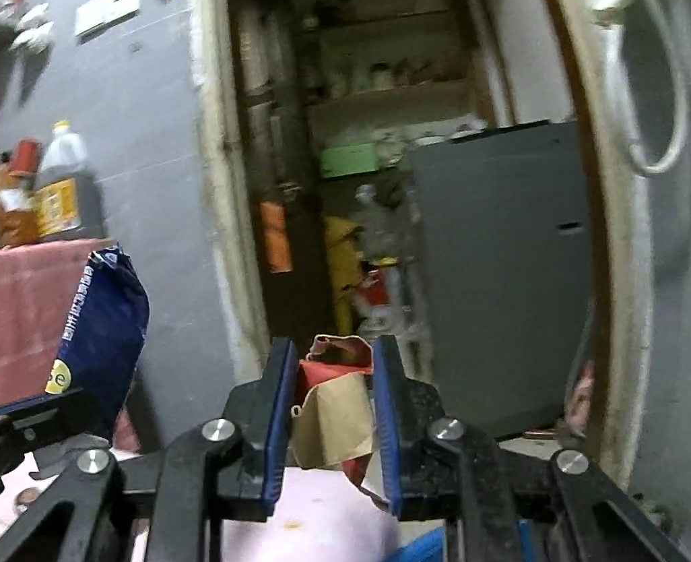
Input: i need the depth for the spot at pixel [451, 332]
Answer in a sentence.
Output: Seen from the camera, the spot at pixel [451, 332] lies at a depth of 103.9 cm.
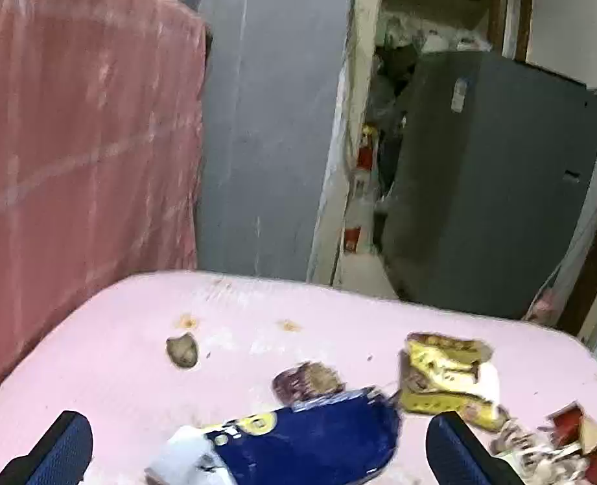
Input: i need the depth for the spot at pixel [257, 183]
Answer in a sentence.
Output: Seen from the camera, the spot at pixel [257, 183] lies at a depth of 65.6 cm.
